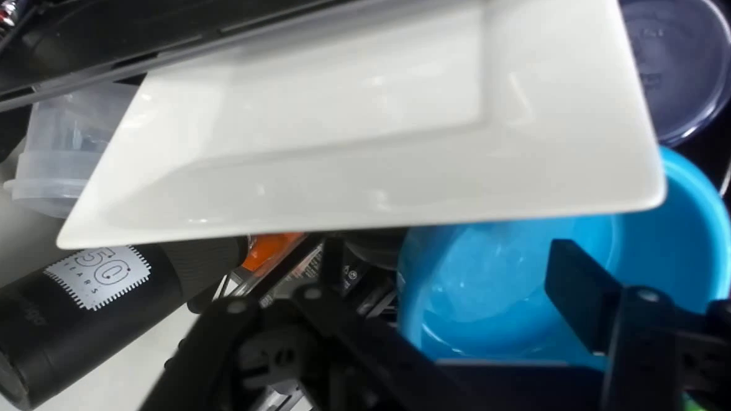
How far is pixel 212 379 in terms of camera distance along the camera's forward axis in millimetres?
88

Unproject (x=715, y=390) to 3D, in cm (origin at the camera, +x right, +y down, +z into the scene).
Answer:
(8.8, 4.7, 11.5)

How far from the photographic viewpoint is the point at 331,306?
0.371 feet

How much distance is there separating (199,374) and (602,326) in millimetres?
109

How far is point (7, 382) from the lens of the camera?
274mm

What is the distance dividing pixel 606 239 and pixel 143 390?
0.39m

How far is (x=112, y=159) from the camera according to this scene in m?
0.18

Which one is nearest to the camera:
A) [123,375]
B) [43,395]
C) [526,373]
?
[526,373]

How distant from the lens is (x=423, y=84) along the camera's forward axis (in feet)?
0.48

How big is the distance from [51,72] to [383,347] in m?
0.23

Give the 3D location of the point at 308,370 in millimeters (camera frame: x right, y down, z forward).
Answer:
(-15, 43, 118)

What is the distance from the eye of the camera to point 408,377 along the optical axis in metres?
0.08

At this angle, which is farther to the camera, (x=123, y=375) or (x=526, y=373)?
(x=123, y=375)

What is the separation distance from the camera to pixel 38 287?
0.924ft

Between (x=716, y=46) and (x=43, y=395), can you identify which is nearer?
(x=716, y=46)

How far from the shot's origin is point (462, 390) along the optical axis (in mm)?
76

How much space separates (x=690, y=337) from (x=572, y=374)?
0.04m

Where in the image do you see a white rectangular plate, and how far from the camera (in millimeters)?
[343,140], 149 millimeters
